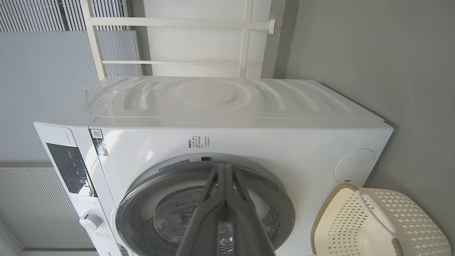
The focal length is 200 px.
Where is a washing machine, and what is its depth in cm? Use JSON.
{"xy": [138, 138], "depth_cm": 40.8}
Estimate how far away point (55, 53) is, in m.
1.055
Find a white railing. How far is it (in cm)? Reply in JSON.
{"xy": [245, 25], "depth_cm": 99.2}
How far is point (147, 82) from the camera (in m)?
0.625
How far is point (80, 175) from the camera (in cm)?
45.9
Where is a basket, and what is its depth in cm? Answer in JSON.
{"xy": [380, 243], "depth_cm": 51.1}
